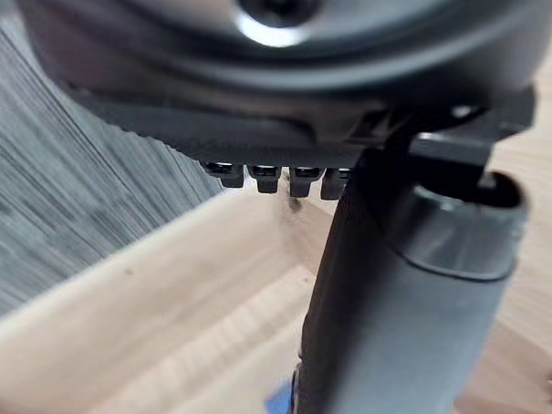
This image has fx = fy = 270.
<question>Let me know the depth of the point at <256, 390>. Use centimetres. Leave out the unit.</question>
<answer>38.5</answer>
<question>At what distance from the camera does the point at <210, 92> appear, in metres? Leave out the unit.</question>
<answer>0.047</answer>
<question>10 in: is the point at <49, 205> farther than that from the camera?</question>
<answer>yes</answer>
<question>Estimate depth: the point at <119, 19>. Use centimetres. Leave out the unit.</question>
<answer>4.2</answer>
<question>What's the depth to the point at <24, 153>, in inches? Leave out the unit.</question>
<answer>20.0</answer>
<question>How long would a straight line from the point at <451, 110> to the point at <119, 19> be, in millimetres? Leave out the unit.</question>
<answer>53</answer>
